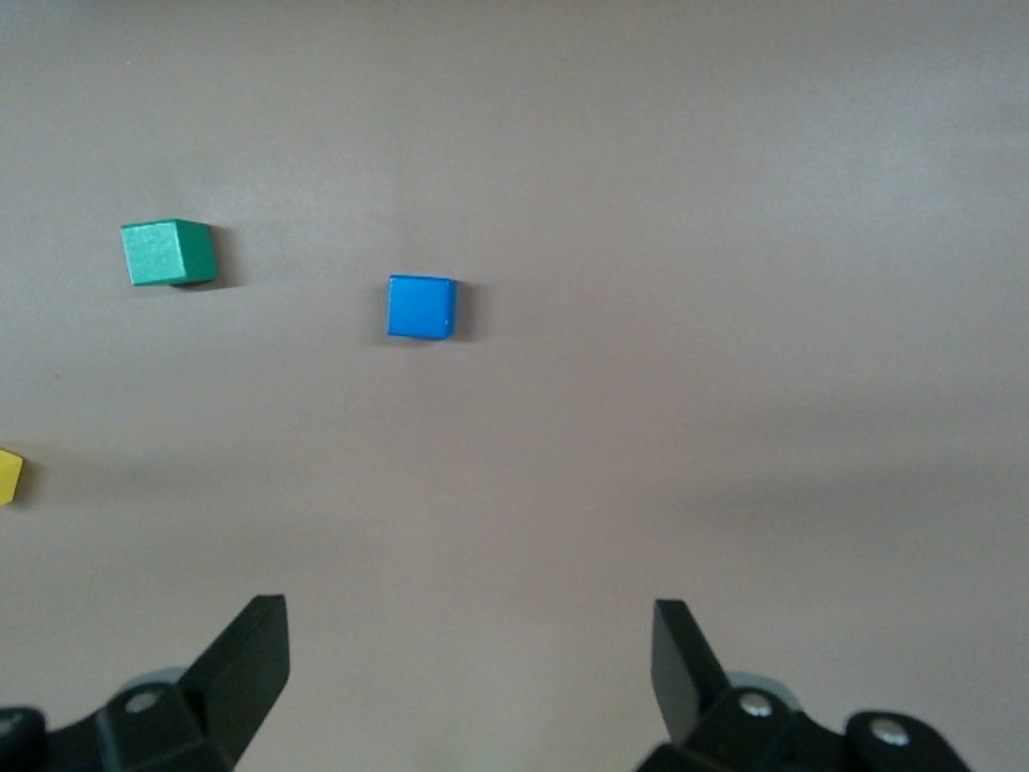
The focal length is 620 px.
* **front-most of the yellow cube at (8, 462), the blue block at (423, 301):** The blue block
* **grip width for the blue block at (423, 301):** 5.4 centimeters
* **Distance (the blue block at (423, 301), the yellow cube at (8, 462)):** 43.6 centimeters
